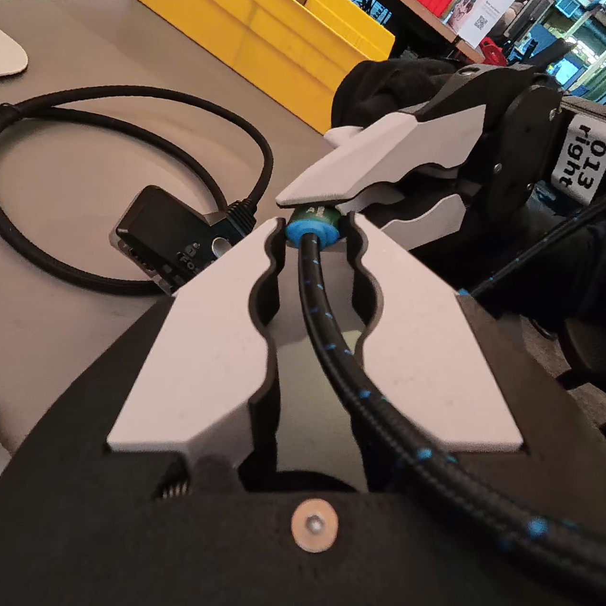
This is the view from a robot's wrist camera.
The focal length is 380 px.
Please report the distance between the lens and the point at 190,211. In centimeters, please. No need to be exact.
21 centimeters
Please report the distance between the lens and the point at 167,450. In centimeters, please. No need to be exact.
7 centimeters
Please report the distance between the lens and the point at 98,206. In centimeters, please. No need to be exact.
23 centimeters
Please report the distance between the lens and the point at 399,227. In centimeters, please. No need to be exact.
17 centimeters
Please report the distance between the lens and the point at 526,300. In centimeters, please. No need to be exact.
40 centimeters
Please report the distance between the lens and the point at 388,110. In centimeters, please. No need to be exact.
20 centimeters
